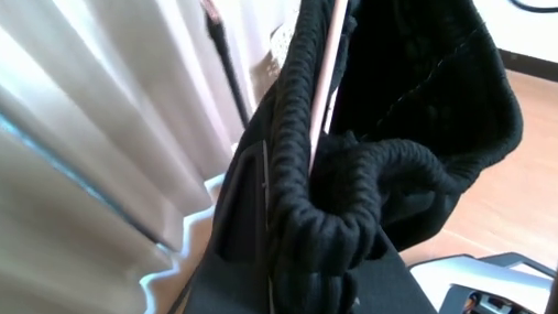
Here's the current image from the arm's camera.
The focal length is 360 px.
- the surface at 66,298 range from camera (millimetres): 886
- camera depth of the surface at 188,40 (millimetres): 1048
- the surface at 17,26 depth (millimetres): 584
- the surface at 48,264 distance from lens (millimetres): 808
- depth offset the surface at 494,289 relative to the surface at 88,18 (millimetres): 233
